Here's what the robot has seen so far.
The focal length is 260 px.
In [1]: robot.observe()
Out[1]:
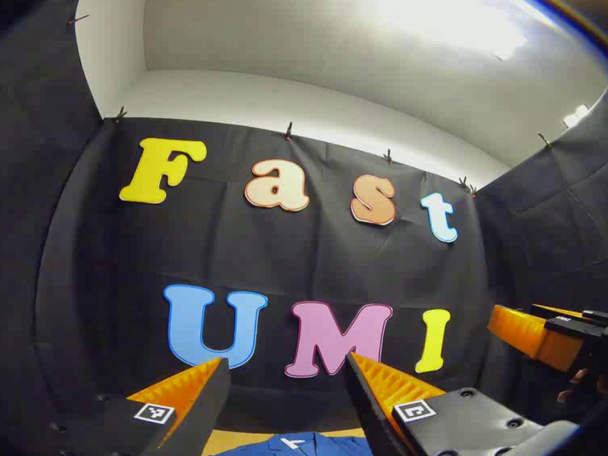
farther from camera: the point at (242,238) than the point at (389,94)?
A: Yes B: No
B
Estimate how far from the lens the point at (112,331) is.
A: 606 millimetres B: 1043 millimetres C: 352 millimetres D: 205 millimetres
A
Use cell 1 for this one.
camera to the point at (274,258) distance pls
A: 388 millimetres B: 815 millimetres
B
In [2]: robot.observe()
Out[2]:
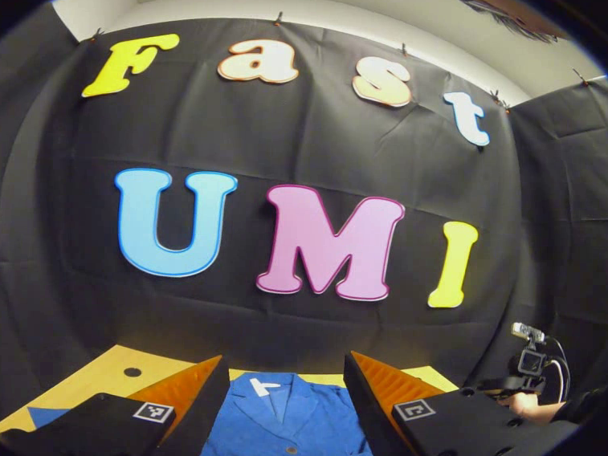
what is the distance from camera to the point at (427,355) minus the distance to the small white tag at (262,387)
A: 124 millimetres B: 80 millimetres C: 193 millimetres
A
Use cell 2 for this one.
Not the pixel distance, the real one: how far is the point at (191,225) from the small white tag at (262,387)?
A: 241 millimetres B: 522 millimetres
B
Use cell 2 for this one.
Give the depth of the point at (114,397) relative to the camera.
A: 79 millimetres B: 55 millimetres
B
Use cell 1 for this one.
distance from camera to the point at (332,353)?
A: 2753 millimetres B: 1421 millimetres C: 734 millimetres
C
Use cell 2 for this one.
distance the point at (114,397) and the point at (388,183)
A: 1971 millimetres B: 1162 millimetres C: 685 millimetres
C
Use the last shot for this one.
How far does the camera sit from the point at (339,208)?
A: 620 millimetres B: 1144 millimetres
A
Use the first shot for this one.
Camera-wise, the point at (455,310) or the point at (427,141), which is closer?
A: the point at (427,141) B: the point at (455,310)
B
